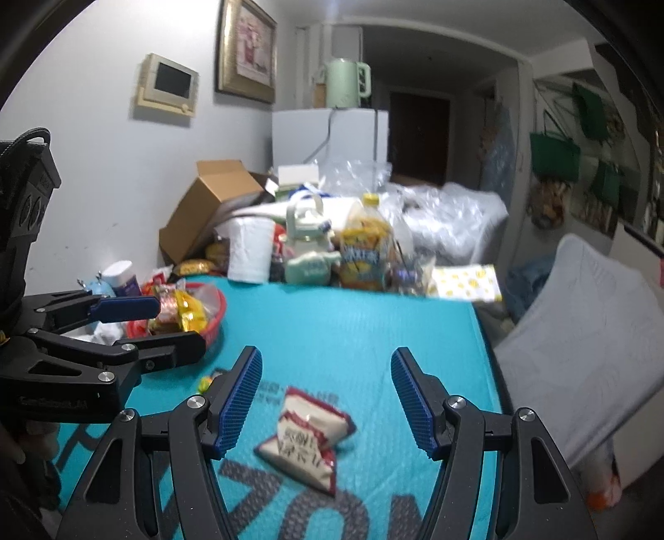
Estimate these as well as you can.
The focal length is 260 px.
Input: Give me a length estimate for the paper towel roll at (x=250, y=235). Give it in m.
Output: 0.131 m
Input: How far into the scene is the paper towel roll at (x=250, y=235), counting from the camera? Give it in m.
Output: 0.488 m
